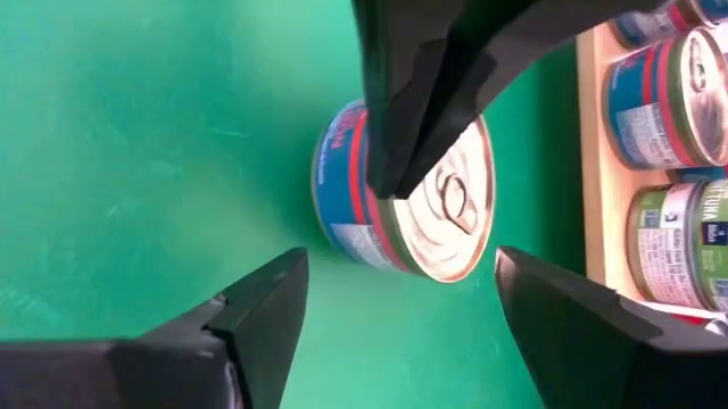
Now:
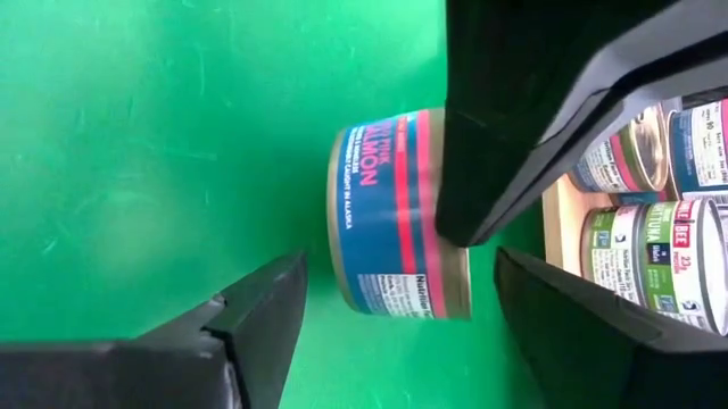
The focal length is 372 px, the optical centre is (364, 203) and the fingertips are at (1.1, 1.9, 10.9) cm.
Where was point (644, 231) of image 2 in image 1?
[699, 209]
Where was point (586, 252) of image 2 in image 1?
[632, 232]
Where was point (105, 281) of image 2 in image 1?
[150, 249]
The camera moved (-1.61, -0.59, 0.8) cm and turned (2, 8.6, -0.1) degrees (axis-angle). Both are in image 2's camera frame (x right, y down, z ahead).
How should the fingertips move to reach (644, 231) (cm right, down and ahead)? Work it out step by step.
In image 1: (699, 209)
Lens distortion: small
Without the rotation = (699, 209) rotated by (-2, -8.6, 0.1) degrees = (610, 221)
Parallax in x = 610 - 644 = -34 px
Pixels from centre = 610 - 364 = 246 px
Depth = (focal length * move right - pixels from centre * move ahead) / parallax = (372 * (-1.61) - 246 * 0.8) / (-34) = (-598.92 - 196.8) / (-34) = -795.72 / (-34) = 23.4 cm
Right of the camera: about 17.9 cm
Down from the camera: about 1.8 cm
From the fingertips = (right, down, depth) - fingertips = (17.9, 1.8, 23.4) - (1.1, 1.9, 10.9) = (16.8, -0.1, 12.5) cm
Is that point where the fingertips would close? no
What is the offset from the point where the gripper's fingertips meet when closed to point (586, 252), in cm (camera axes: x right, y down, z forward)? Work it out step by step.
In image 1: (632, 232)
Lens distortion: small
Without the rotation = (632, 232) rotated by (-2, -8.6, 0.1) degrees = (556, 242)
Parallax in x = 556 - 586 = -30 px
Pixels from centre = 556 - 364 = 192 px
Depth = (focal length * move right - pixels from centre * move ahead) / parallax = (372 * (-1.61) - 192 * 0.8) / (-30) = (-598.92 - 153.6) / (-30) = -752.52 / (-30) = 25.1 cm
Right of the camera: about 15.1 cm
Down from the camera: about 3.4 cm
From the fingertips = (right, down, depth) - fingertips = (15.1, 3.4, 25.1) - (1.1, 1.9, 10.9) = (14.0, 1.5, 14.2) cm
Is that point where the fingertips would close? no
